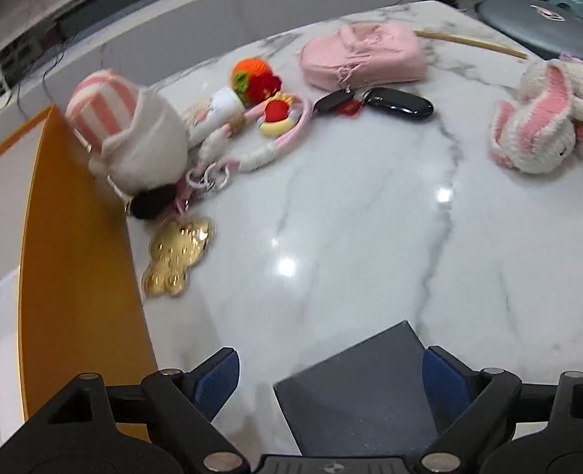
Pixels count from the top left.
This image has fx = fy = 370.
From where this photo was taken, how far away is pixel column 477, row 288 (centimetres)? 19.7
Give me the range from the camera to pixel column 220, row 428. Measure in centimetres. 18.2
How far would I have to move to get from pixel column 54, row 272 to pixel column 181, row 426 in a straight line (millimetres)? 120
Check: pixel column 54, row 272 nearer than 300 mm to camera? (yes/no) yes
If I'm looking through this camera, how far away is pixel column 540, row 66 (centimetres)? 21.0
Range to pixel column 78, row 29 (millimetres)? 1159
